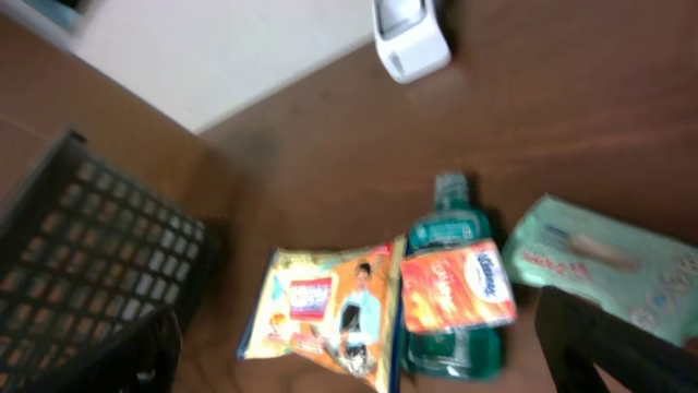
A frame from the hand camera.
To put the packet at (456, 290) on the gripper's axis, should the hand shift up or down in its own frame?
down
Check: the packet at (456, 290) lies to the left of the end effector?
No
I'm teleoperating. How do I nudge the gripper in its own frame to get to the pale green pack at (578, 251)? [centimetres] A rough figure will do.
15 right; 6 down; 12 forward
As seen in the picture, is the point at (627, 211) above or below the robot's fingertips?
Above
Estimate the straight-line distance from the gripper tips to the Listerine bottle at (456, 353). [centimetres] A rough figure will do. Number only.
19
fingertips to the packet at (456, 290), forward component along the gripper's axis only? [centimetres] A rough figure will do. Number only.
12
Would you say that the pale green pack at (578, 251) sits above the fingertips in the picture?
Yes
